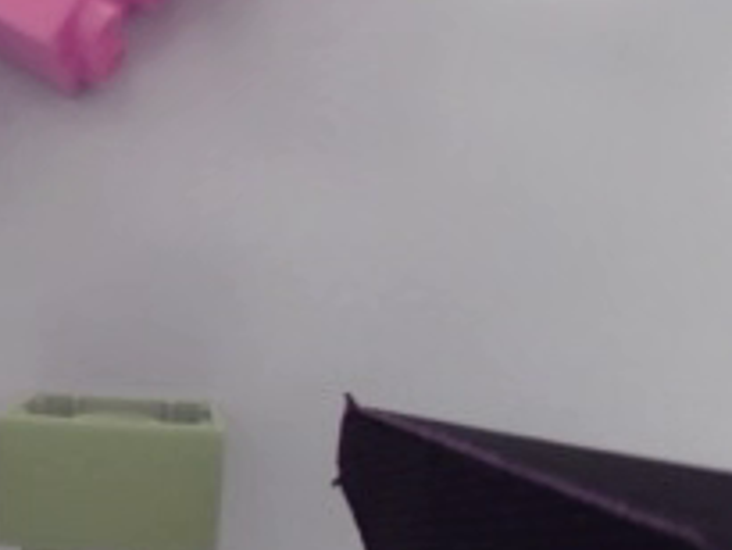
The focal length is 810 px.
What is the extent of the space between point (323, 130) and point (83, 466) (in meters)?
0.072

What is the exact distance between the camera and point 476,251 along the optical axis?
0.483ft

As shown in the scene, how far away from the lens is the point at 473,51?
5.87 inches

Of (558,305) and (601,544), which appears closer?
(601,544)

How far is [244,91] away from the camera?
0.139 meters

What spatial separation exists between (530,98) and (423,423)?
0.078 meters

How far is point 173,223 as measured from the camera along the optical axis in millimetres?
135

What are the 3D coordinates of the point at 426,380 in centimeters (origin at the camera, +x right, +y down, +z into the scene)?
(1.1, 1.9, 14.4)

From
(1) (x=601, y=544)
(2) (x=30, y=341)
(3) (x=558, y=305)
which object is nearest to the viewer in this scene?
(1) (x=601, y=544)

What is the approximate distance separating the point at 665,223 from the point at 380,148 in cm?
6.2

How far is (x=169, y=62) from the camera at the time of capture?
0.136m

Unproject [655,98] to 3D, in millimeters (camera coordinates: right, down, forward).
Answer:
(62, -34, 158)

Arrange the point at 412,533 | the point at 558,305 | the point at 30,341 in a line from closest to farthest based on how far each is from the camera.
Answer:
the point at 412,533 < the point at 30,341 < the point at 558,305

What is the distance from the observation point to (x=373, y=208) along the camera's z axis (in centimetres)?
14.3

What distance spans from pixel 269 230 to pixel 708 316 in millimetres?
93

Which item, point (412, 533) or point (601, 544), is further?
point (412, 533)

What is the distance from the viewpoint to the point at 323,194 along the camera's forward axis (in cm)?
14.1

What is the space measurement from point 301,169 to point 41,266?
0.048 meters

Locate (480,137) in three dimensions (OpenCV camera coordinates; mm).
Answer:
(22, -25, 149)

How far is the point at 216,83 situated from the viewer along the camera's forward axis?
0.137 m

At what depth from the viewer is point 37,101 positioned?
13.0cm

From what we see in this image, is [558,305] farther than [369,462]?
Yes
